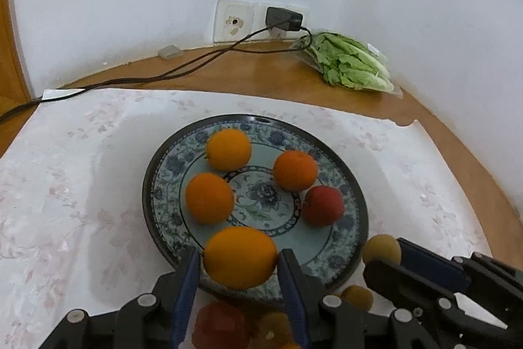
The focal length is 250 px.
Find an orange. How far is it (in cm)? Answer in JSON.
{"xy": [240, 256], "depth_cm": 11.2}
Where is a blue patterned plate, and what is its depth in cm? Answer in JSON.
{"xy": [346, 238], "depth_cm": 17.1}
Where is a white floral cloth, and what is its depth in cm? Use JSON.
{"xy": [47, 198], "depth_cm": 15.8}
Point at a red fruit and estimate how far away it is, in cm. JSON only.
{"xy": [323, 206], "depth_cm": 16.8}
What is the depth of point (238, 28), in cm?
39.7
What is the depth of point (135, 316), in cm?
6.7
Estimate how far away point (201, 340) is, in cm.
10.6
